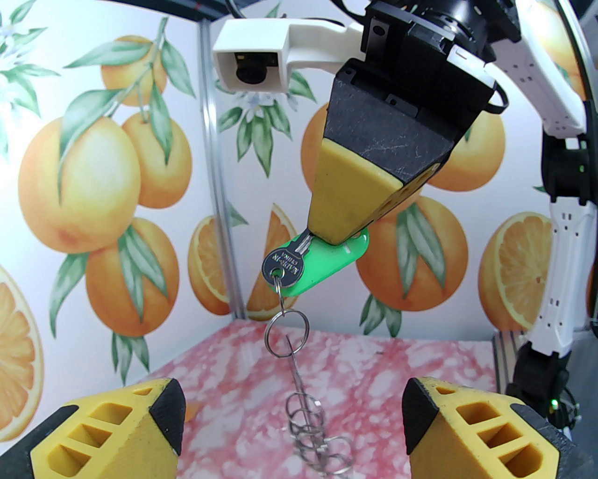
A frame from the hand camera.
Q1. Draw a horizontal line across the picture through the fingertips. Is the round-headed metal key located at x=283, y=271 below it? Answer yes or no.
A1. no

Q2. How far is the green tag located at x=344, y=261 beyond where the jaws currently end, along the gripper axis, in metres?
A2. roughly 0.050 m

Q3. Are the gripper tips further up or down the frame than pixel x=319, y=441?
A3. up

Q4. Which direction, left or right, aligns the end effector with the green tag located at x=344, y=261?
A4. right

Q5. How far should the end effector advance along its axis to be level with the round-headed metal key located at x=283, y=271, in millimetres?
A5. roughly 47 mm

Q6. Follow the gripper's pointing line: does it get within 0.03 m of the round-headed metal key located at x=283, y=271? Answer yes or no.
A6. yes

